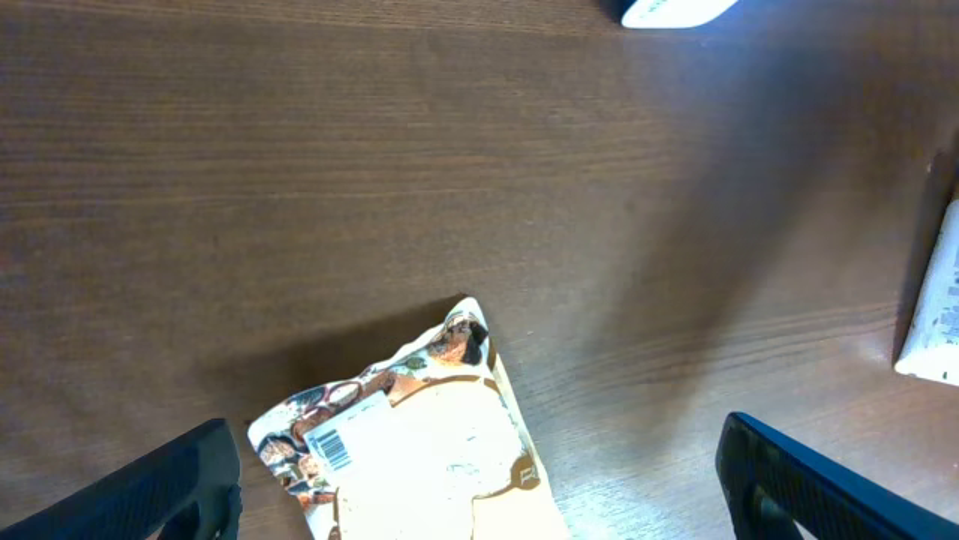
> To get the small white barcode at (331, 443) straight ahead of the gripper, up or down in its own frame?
down
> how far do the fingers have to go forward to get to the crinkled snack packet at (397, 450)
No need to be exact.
14 centimetres
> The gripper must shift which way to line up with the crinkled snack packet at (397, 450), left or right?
left
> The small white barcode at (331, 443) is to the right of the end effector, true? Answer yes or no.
no
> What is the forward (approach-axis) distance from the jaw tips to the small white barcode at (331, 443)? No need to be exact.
13 centimetres
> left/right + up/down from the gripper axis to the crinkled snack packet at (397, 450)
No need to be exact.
5 centimetres left, then 15 centimetres down
